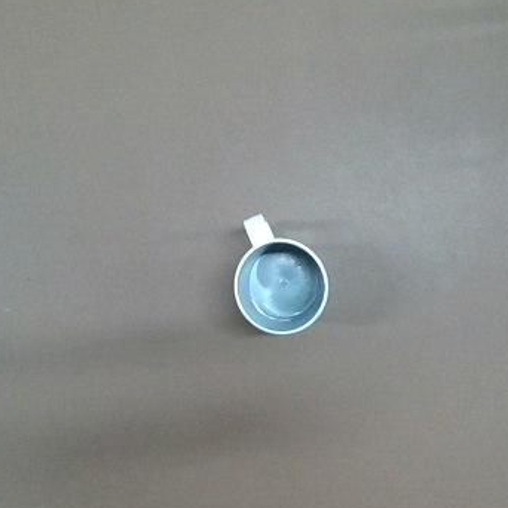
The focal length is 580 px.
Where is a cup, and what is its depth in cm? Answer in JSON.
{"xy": [279, 275], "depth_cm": 57.7}
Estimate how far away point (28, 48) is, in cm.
54.9
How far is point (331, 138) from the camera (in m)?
0.568
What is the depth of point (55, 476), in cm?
61.5
